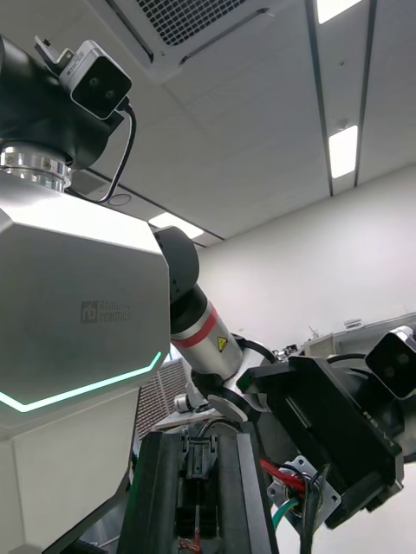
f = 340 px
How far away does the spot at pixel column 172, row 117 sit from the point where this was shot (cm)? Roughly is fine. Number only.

240

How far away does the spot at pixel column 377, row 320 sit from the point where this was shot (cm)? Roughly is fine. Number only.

472

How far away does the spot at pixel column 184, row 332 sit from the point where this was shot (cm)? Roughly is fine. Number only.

49

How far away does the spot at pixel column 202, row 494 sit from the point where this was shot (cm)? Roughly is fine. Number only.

9

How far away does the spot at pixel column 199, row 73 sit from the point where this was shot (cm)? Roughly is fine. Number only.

207

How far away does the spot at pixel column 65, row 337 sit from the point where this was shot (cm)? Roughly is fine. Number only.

22

